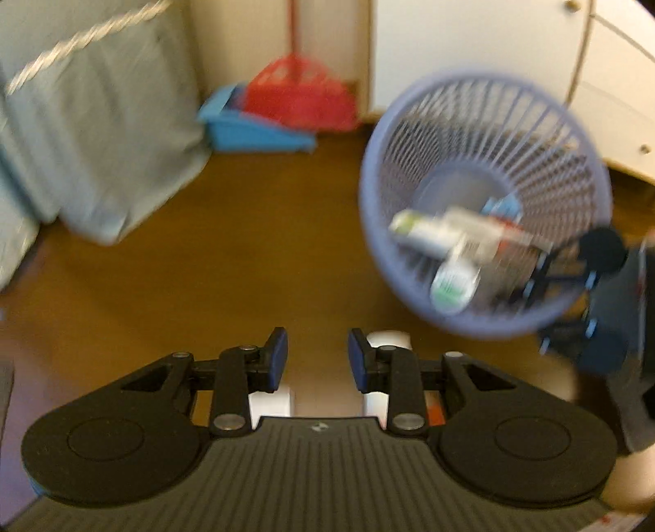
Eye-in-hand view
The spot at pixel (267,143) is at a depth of 58.3 cm.
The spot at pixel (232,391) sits 7.3 cm from the camera.
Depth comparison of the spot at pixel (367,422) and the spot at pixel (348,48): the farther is the spot at pixel (348,48).
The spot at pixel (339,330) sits 34.1 cm from the camera.
